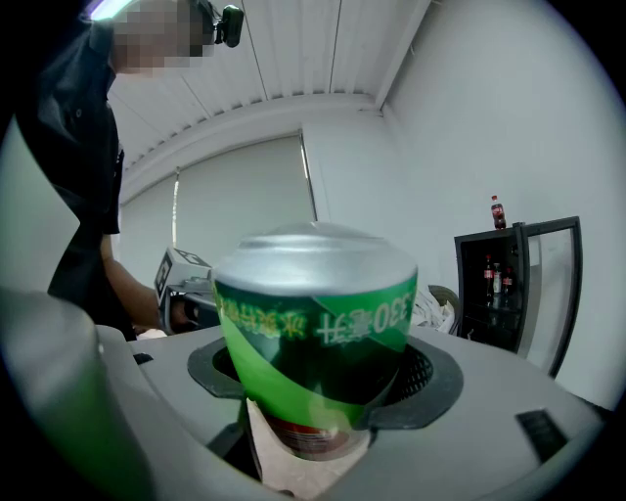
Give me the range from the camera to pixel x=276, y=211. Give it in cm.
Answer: Around 134.7 centimetres.
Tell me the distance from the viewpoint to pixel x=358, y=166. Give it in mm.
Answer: Around 1246 millimetres.
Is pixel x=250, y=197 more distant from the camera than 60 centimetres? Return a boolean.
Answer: True
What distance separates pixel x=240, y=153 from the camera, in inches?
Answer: Around 55.1 inches.
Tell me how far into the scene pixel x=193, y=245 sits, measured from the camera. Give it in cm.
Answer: Around 135.2 centimetres.
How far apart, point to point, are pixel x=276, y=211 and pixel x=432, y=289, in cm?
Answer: Around 151.2 centimetres.
